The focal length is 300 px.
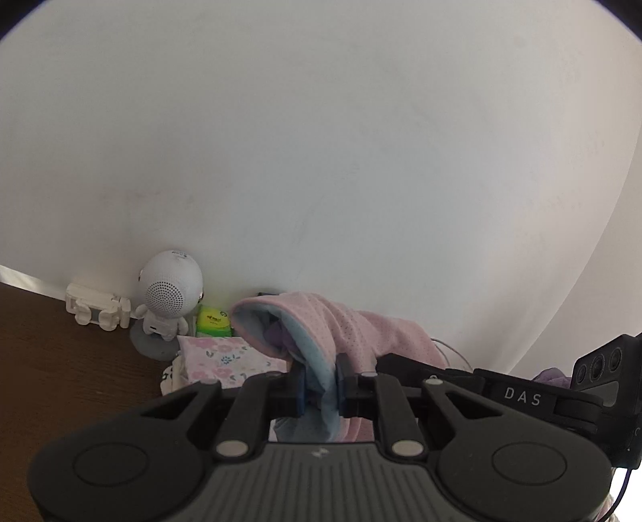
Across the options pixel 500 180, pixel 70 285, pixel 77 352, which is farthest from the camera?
pixel 500 180

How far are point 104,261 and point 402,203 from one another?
416 mm

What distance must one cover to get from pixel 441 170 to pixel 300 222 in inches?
9.12

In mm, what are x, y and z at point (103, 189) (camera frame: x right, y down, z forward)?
(-246, -115, 257)

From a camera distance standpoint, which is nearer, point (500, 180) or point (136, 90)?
point (136, 90)

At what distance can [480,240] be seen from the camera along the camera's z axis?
0.520m

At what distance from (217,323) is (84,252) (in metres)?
0.205

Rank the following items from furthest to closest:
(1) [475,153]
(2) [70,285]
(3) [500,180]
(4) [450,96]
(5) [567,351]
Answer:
(5) [567,351], (3) [500,180], (1) [475,153], (4) [450,96], (2) [70,285]

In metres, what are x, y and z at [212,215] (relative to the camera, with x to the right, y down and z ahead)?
(-0.128, -0.090, 0.330)

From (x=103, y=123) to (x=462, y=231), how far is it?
1.844 ft

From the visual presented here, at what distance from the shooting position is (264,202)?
345mm

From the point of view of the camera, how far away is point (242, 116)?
0.276 metres

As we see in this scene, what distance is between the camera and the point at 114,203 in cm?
27.3

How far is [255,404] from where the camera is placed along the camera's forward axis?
0.260 ft

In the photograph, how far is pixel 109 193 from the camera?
263mm

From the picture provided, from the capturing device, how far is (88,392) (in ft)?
0.743

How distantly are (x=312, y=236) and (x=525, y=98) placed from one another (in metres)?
0.478

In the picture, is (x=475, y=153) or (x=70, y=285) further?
(x=475, y=153)

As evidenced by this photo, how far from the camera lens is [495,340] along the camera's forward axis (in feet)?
2.604

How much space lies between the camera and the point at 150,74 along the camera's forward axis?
0.209 meters

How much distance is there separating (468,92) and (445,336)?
52.5 cm

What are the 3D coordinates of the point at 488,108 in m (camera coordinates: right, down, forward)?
(0.269, -0.295, 0.358)

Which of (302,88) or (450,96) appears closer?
(302,88)
